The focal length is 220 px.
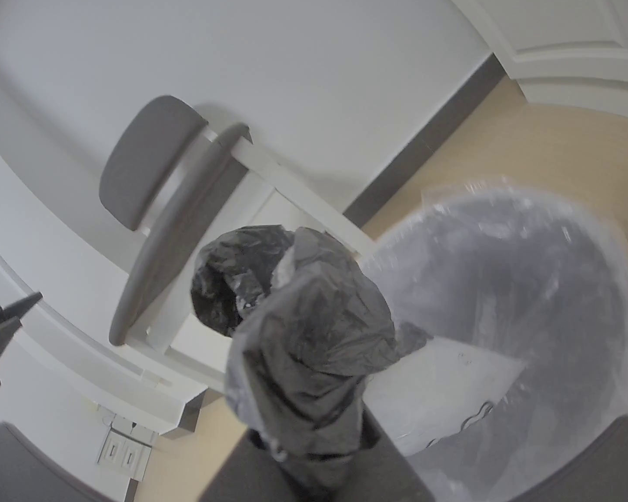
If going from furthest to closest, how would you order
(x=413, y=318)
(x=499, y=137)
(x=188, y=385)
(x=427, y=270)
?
(x=188, y=385), (x=499, y=137), (x=413, y=318), (x=427, y=270)

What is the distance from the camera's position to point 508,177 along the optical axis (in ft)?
1.235

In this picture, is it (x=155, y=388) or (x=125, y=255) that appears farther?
(x=155, y=388)

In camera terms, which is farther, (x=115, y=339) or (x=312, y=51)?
(x=312, y=51)

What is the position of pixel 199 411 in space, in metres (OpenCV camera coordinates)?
(-0.639, 0.903, 1.017)

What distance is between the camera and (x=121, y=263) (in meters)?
0.529

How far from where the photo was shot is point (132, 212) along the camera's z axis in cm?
52.7

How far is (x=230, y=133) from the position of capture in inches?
9.16

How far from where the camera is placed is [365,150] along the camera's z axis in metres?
0.670

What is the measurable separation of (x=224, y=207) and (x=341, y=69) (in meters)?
0.580

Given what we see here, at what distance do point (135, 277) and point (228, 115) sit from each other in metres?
0.571

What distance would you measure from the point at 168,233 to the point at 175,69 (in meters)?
0.649

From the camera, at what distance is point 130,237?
1.985ft

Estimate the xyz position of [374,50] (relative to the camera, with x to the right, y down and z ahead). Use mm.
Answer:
(179, -587, 511)

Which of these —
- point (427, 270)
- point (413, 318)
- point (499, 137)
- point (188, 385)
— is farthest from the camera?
point (188, 385)

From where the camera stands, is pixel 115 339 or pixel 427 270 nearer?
pixel 427 270

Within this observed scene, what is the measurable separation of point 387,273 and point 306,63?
64.6 cm

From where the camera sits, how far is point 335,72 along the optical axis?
21.51 inches

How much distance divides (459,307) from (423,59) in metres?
0.740

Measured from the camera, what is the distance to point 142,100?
0.532 meters

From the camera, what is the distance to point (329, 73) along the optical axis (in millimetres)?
548

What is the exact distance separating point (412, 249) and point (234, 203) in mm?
208

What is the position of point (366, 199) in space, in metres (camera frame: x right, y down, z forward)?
(0.178, -0.173, 0.742)
